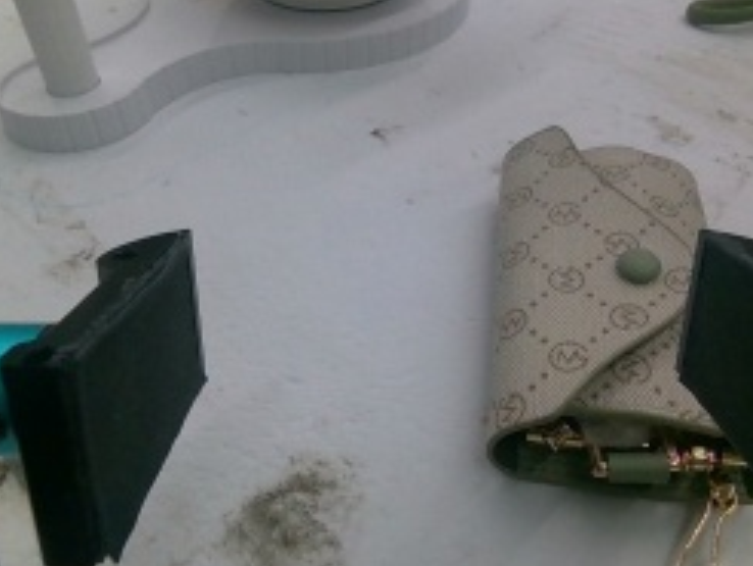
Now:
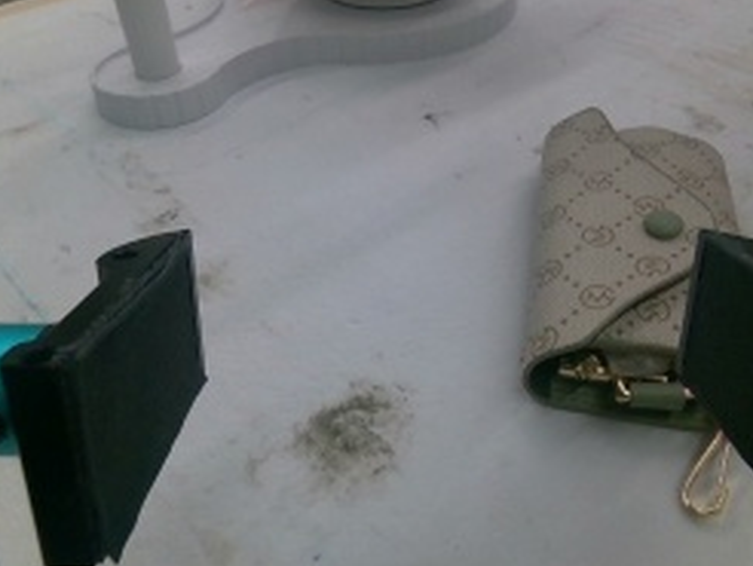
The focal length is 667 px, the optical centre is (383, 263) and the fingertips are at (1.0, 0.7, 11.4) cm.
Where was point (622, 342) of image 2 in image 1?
[599, 409]
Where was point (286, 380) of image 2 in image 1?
[215, 458]
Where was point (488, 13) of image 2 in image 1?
[439, 15]
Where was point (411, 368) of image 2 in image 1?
[359, 437]
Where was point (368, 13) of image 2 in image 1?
[310, 16]
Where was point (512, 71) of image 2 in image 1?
[466, 79]
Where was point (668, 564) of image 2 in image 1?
out of view
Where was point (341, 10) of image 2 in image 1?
[280, 13]
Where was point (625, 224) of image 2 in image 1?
[597, 266]
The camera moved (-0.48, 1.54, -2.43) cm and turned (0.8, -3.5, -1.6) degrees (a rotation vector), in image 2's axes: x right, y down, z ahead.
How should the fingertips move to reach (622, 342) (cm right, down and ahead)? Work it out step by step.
Match in image 1: (599, 409)
Lens distortion: small
Corrected for the turn = (599, 409) rotated by (-0.8, 3.5, 1.6) degrees = (641, 429)
Disparity in y = 429 − 342 = 87 px
Pixels from centre = 429 − 263 = 166 px
Depth = (focal length × move down − pixels from centre × move ahead) ÷ disparity = (667 × 1.54 − 166 × (-2.43)) ÷ 87 = (1027.18 − (-403.38)) ÷ 87 = 1430.56 ÷ 87 = 16.4 cm
Right of the camera = (x − centre x) × depth ÷ focal length = (622 − 383) × 16.4 ÷ 667 = 5.9 cm
Down from the camera = (y − centre y) × depth ÷ focal length = (342 − 263) × 16.4 ÷ 667 = 1.9 cm
From the fingertips = (right, down, depth) − fingertips = (5.9, 1.9, 16.4) − (1.0, 0.7, 11.4) = (4.9, 1.2, 5.0) cm
Between the fingers? no
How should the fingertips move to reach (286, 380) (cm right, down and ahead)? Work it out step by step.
Match in image 1: (215, 458)
Lens distortion: small
Corrected for the turn = (215, 458) rotated by (-0.8, 3.5, 1.6) degrees = (252, 461)
Disparity in y = 461 − 380 = 81 px
Pixels from centre = 461 − 263 = 198 px
Depth = (focal length × move down − pixels from centre × move ahead) ÷ disparity = (667 × 1.54 − 198 × (-2.43)) ÷ 81 = (1027.18 − (-481.14)) ÷ 81 = 1508.32 ÷ 81 = 18.6 cm
Right of the camera = (x − centre x) × depth ÷ focal length = (286 − 383) × 18.6 ÷ 667 = -2.7 cm
Down from the camera = (y − centre y) × depth ÷ focal length = (380 − 263) × 18.6 ÷ 667 = 3.3 cm
From the fingertips = (right, down, depth) − fingertips = (-2.7, 3.3, 18.6) − (1.0, 0.7, 11.4) = (-3.7, 2.6, 7.2) cm
Between the fingers? no
